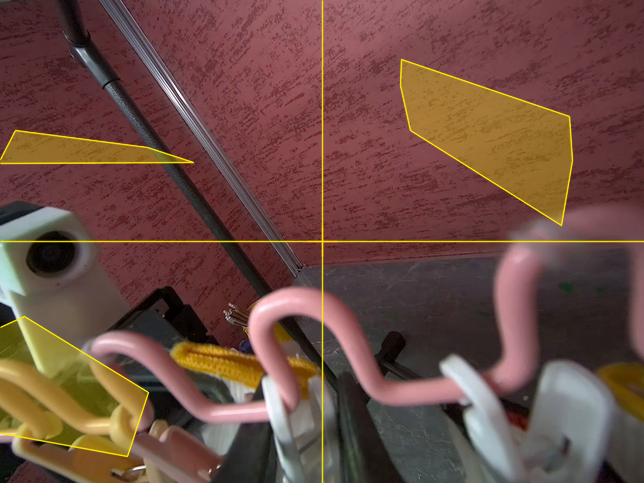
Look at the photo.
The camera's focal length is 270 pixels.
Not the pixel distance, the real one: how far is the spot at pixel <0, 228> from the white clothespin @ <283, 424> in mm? 147 millimetres
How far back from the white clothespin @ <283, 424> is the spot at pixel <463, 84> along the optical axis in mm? 390 millimetres
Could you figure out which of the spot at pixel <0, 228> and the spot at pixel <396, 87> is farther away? the spot at pixel <396, 87>
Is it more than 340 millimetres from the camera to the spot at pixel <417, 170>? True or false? true
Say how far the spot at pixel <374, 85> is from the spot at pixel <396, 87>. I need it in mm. 43 millimetres
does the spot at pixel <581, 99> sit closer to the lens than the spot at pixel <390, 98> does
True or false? true
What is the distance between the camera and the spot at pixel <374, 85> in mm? 521 millimetres
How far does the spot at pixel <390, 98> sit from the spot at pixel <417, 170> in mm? 153 millimetres
